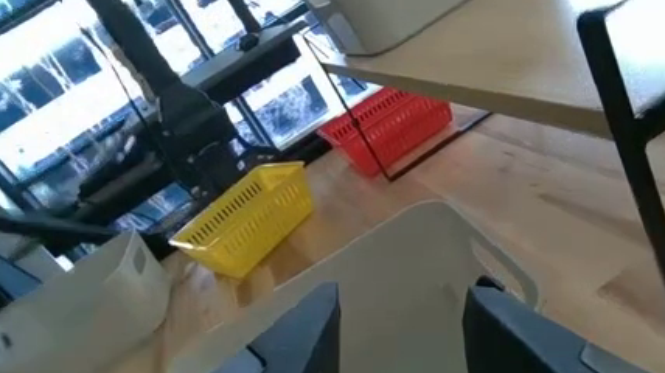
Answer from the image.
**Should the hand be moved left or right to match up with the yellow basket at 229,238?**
left

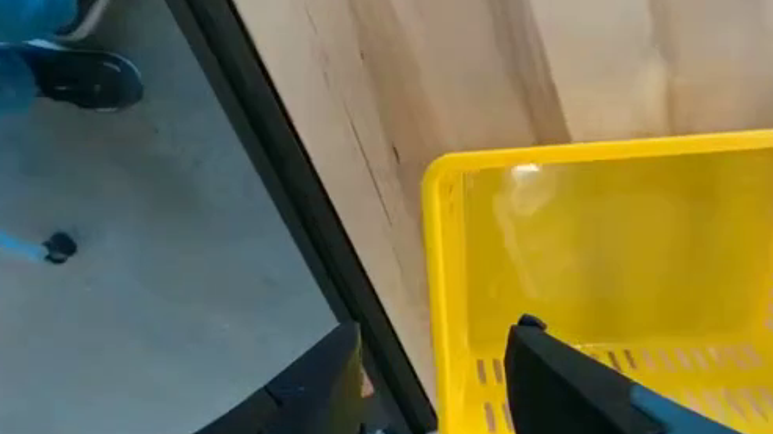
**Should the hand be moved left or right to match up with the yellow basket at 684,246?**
right

